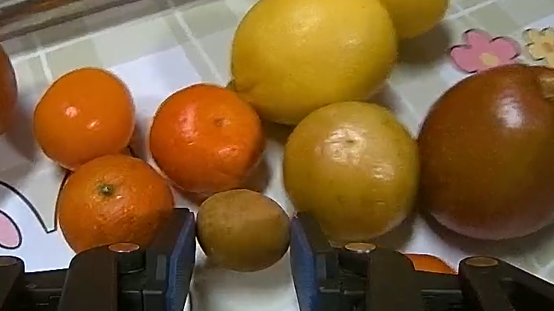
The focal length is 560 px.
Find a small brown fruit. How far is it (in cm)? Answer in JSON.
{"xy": [242, 229], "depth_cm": 15.3}
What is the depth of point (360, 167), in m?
0.163
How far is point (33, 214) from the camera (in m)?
0.191
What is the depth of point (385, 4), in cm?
21.9
